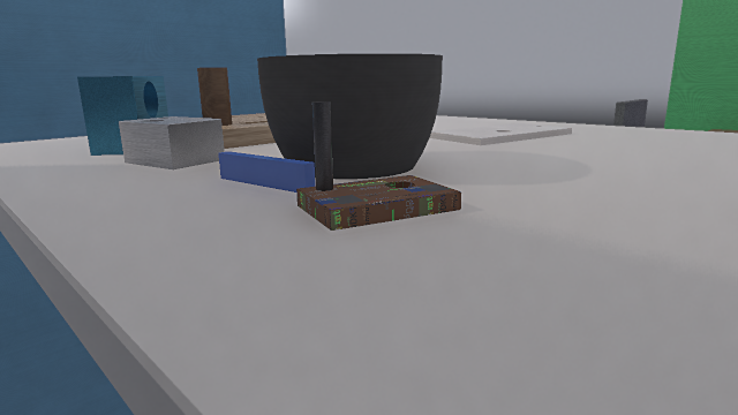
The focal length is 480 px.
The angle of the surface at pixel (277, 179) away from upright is 0°.
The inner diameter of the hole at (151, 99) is 4.0 cm.
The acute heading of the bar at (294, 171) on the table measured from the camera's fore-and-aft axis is 52°.
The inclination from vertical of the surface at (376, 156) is 24°.
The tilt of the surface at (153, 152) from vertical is 0°.
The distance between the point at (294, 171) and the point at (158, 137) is 16.5 cm.
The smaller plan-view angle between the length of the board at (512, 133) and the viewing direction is 57°.
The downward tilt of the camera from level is 15°.
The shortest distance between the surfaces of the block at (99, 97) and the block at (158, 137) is 3.4 cm.
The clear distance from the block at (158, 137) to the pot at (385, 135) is 6.1 cm.
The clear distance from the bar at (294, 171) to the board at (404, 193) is 2.6 cm.
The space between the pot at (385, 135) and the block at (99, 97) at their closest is 16.6 cm.
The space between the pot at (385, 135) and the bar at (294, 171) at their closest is 2.2 cm.
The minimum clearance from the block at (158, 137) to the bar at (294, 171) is 6.7 cm.
